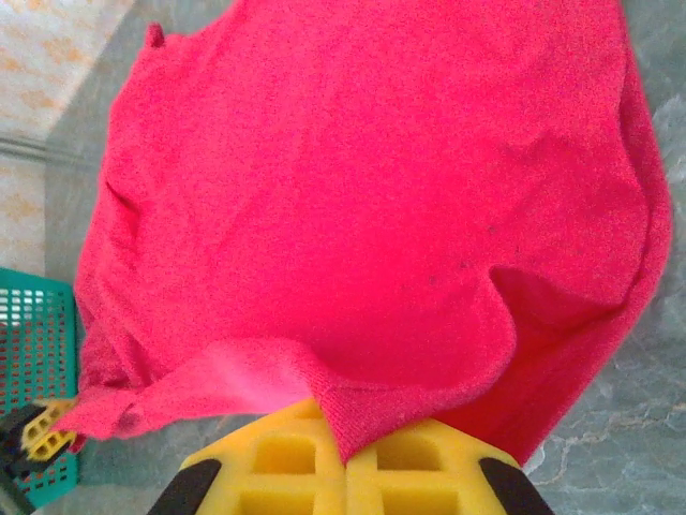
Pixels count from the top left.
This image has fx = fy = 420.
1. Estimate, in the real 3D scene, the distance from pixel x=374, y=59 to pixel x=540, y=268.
Close to 16.3 cm.
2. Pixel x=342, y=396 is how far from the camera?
The depth is 8.6 cm.
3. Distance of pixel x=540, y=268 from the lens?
Depth: 17.8 cm.
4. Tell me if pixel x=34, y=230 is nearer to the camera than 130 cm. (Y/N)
Y.
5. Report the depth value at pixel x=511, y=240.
Roughly 19.1 cm from the viewpoint.
